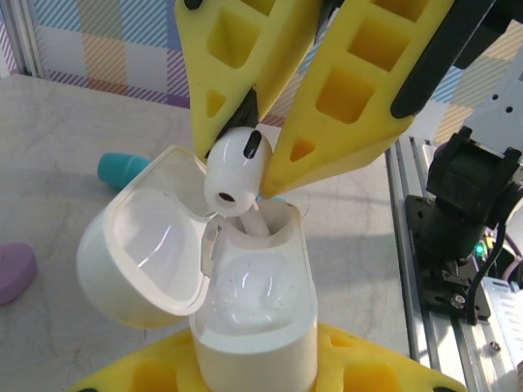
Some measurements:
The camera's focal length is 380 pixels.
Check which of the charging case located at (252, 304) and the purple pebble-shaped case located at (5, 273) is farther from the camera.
The purple pebble-shaped case is further.
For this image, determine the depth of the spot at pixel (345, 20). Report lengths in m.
The depth is 0.08 meters.
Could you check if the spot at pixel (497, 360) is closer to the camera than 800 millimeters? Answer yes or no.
yes
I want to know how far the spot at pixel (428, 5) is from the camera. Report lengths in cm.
That's 8 centimeters.
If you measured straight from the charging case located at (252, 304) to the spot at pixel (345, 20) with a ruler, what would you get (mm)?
It's about 61 millimeters.
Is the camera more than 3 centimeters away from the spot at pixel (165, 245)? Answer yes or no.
yes
